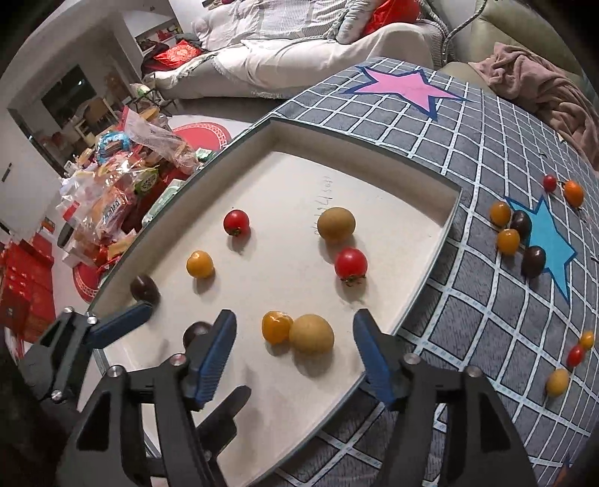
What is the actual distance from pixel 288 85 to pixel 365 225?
45.83 inches

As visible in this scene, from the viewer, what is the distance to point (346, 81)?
1.006ft

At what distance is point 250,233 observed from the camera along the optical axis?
0.191m

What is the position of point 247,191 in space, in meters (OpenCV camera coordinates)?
(-0.046, -0.064, 0.216)

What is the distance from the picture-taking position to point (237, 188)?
22.1cm

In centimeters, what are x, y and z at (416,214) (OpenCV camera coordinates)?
(10.1, -3.4, 16.9)

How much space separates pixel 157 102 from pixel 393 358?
8.862 feet

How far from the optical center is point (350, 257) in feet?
0.467

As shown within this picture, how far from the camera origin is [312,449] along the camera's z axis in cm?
11.0

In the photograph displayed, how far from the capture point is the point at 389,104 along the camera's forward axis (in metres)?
0.256

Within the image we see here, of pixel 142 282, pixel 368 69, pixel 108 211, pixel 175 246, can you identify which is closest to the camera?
pixel 142 282

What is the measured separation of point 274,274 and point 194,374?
0.106 metres

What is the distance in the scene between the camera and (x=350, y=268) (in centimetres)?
14.1

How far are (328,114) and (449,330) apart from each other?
28.4cm

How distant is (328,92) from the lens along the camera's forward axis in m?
0.296

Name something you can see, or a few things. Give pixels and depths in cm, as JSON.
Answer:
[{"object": "shallow white tray", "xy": [431, 210], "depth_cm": 16.5}, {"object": "orange tomato", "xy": [276, 327], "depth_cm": 13.5}, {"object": "brownish round fruit", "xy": [336, 224], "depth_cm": 15.3}]

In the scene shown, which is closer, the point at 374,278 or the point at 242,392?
the point at 242,392

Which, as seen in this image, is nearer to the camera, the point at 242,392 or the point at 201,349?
the point at 201,349
